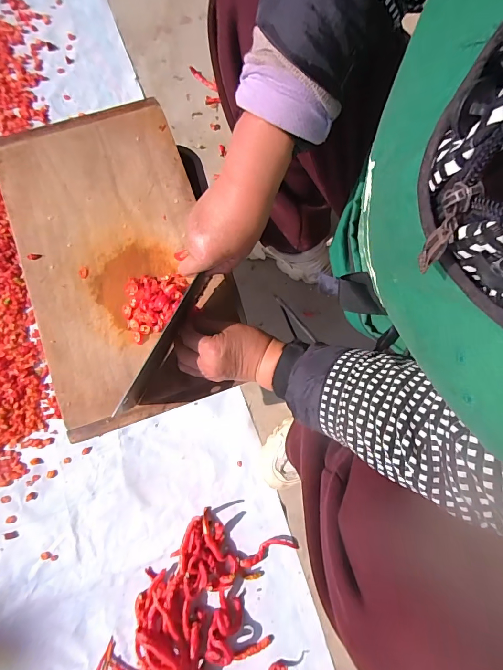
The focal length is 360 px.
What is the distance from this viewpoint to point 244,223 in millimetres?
335

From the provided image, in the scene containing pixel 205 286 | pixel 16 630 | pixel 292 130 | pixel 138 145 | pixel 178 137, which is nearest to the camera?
pixel 292 130

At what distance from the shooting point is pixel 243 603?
25.20 inches

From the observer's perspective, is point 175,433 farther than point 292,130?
Yes

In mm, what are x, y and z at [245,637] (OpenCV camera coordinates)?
(-11, 517, 628)

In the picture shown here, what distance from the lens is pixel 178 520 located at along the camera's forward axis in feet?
2.168

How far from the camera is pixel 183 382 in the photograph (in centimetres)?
44.8

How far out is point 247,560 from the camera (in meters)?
0.642

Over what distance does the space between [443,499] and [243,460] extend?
0.455m

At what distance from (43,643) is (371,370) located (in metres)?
0.744

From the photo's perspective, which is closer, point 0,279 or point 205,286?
point 205,286

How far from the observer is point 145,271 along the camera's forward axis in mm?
474

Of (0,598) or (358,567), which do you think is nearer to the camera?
(358,567)

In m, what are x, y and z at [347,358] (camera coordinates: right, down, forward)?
(0.093, 0.022, 0.349)

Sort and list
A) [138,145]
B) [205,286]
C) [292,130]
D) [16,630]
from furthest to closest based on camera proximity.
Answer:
[16,630] → [138,145] → [205,286] → [292,130]

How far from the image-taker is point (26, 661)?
2.026 ft

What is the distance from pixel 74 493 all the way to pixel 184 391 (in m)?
0.390

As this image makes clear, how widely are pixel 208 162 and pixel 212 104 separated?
0.449ft

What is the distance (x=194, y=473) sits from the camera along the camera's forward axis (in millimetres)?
671

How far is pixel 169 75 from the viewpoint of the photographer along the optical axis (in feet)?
2.668

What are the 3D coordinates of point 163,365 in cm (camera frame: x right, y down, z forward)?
(-11.1, 3.7, 44.9)

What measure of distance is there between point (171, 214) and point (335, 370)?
306 millimetres

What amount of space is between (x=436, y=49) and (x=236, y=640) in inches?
31.71
